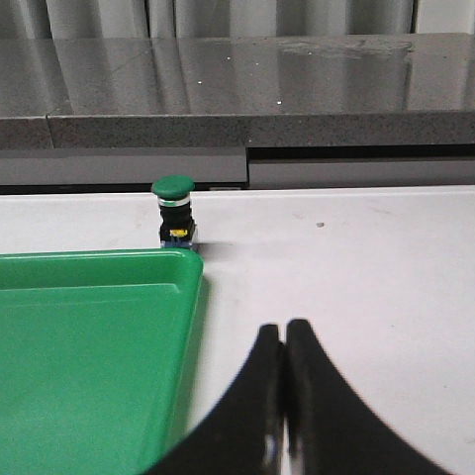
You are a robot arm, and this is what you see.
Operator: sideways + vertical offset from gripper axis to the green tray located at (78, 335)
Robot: left: 158 millimetres / down: 138 millimetres
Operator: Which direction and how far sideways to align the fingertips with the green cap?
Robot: left: 99 millimetres
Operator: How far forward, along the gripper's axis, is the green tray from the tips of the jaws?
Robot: 220 millimetres
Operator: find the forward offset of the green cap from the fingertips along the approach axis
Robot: 317 millimetres
